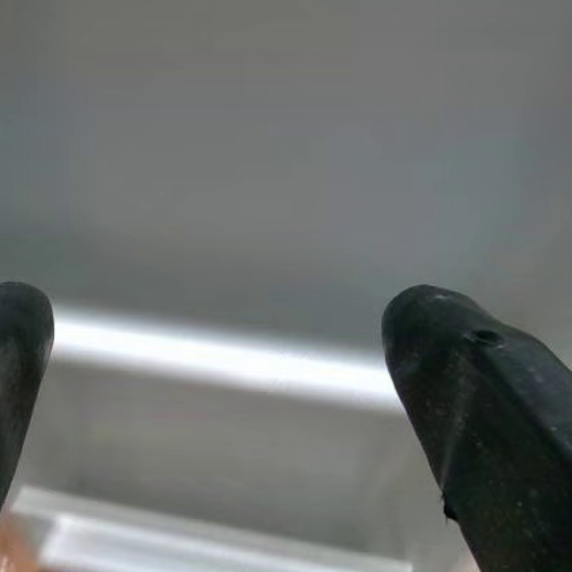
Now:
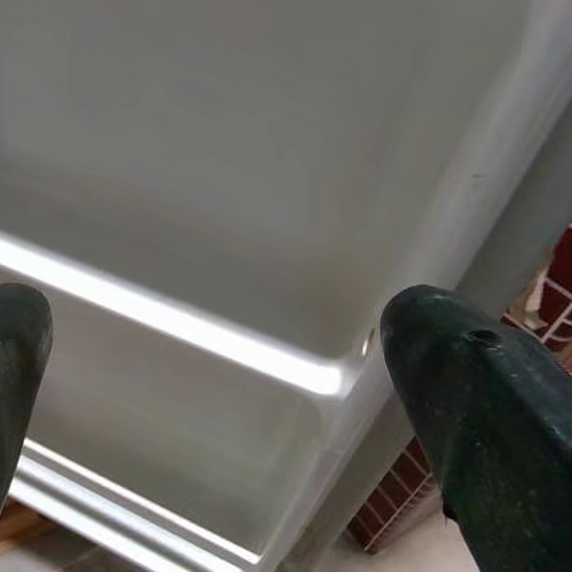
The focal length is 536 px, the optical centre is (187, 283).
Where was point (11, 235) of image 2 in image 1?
[114, 310]
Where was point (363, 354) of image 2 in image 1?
hidden
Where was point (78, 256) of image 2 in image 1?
[193, 315]
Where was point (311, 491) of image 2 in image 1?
hidden
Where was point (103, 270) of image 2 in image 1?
[226, 324]
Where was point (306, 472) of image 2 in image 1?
hidden
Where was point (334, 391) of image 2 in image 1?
hidden
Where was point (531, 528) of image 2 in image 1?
on the gripper
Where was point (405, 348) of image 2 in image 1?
on the gripper
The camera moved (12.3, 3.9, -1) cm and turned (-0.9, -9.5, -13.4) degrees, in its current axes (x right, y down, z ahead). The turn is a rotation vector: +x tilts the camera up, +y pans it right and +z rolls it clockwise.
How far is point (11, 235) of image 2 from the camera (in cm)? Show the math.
In image 1: (114, 310)
Lens distortion: small
With the camera's turn undone = (114, 310) rotated by (0.9, 9.5, 13.4) degrees = (199, 294)
Parallax in x = 199 - 11 = 188 px
Pixels from centre = 199 - 187 = 12 px
Depth = (focal length * move right - pixels from centre * move ahead) / parallax = (536 * 12.3 - 12 * (-1)) / 188 = (6592.8 - (-12)) / 188 = 6604.8 / 188 = 35.1 cm
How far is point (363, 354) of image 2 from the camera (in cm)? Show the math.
In image 1: hidden, so can't triangulate
Estimated depth ≈ 25.9 cm
